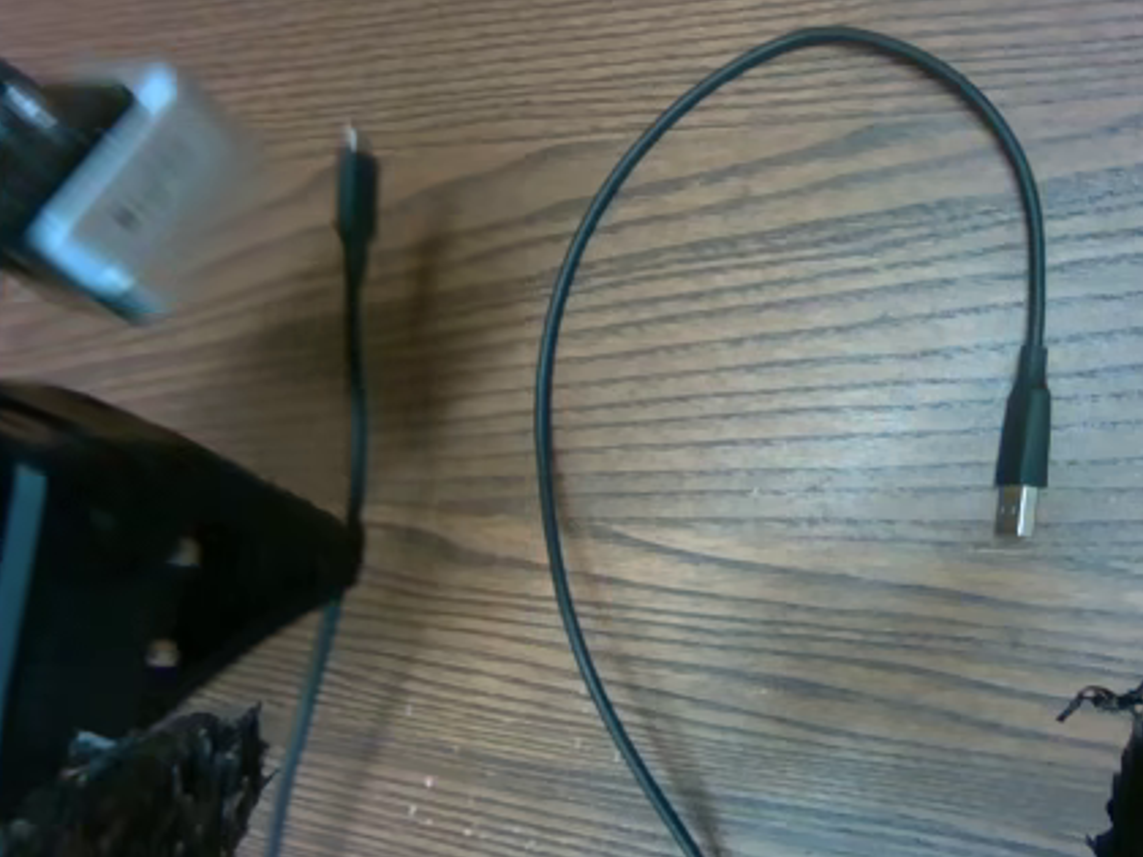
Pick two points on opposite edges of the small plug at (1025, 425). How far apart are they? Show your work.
Actual span: about 5.0 cm
Edges: (1016, 538), (1033, 345)
Span in pixels = sqrt((1033 - 1016)^2 + (538 - 345)^2) = 194 px
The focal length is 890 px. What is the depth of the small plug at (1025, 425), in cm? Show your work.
Depth = focal length * actual span / span in pixels = 890 * 5.0 / 194 = 22.9 cm
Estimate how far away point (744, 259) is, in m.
0.26
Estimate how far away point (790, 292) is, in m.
0.25
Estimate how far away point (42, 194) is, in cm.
15.0
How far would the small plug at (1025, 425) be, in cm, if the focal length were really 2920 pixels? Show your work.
Depth = focal length * actual span / span in pixels = 2920 * 5.0 / 194 = 75.3 cm
